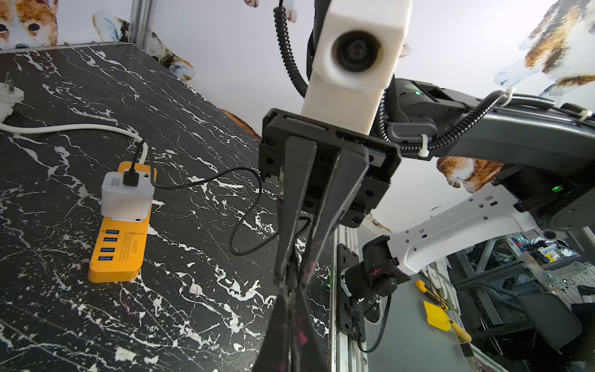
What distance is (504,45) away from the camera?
0.439 metres

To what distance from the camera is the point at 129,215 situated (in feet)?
0.892

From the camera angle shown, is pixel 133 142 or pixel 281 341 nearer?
pixel 281 341

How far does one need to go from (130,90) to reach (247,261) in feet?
1.377

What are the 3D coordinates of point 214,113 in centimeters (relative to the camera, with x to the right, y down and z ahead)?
(-21.1, -17.6, 57.7)

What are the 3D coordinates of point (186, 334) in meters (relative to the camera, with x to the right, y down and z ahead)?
(-0.133, 0.183, 0.266)

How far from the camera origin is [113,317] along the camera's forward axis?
23.7 cm

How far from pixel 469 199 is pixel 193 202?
47.2cm

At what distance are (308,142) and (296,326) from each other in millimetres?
91

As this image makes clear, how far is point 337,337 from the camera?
1.292 feet

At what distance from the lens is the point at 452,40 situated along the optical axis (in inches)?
17.77

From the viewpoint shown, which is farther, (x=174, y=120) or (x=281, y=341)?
(x=174, y=120)

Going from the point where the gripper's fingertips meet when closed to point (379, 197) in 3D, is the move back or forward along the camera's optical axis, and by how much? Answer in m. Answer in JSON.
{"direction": "forward", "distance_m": 0.060}

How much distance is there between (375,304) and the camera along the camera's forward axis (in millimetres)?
501

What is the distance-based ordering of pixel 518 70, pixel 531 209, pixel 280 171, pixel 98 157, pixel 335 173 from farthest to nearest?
pixel 518 70, pixel 98 157, pixel 531 209, pixel 280 171, pixel 335 173

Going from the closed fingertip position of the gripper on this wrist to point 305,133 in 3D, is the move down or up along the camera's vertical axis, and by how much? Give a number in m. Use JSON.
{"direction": "up", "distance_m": 0.079}

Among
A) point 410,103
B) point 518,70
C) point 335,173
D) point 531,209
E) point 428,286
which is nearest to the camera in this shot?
point 335,173

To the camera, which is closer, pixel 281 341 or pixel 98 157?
pixel 281 341

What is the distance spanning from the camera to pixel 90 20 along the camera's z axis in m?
0.459

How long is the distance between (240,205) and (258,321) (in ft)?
0.662

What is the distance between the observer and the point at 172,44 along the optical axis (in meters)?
0.582

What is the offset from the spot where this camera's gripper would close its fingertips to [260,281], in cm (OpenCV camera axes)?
(-5.4, 11.4, 27.1)

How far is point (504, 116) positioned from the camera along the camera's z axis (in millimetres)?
206

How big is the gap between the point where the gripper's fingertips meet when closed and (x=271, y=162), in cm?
8.6

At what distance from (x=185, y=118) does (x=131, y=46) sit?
0.248 metres

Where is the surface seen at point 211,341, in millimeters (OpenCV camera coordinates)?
(-105, 200, 277)

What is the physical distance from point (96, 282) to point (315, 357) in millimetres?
308
